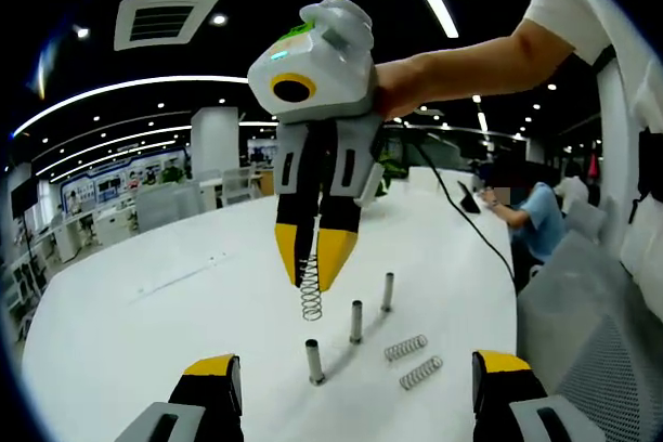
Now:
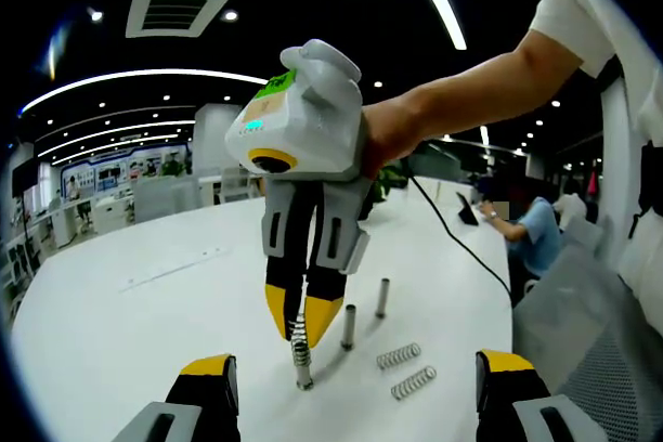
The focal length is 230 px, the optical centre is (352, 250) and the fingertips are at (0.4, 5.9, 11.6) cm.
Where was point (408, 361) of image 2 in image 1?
[415, 352]
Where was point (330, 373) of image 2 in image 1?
[341, 367]
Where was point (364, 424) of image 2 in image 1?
[374, 415]
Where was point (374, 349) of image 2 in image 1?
[382, 342]
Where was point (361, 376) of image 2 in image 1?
[370, 369]
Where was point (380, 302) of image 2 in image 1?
[386, 297]
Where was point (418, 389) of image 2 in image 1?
[425, 378]
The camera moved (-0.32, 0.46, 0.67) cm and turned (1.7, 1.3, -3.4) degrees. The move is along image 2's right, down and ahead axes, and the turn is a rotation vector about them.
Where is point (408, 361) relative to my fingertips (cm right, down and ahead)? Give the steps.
In image 1: (415, 352)
Lens distortion: too large to triangulate
Estimated depth ≈ 24.0 cm
Right of the camera ≈ 6.6 cm
Down from the camera ≈ 13.0 cm
Offset = (right, down, depth) - fingertips = (6.6, 13.0, 24.0) - (0.4, 5.9, 11.6) = (6.2, 7.1, 12.4) cm
Between the fingers? no
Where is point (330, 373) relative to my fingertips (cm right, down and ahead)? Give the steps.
In image 1: (341, 367)
Lens distortion: too large to triangulate
Estimated depth ≈ 21.9 cm
Right of the camera ≈ -2.3 cm
Down from the camera ≈ 13.1 cm
Offset = (right, down, depth) - fingertips = (-2.3, 13.1, 21.9) - (0.4, 5.9, 11.6) = (-2.7, 7.2, 10.3) cm
Between the fingers? no
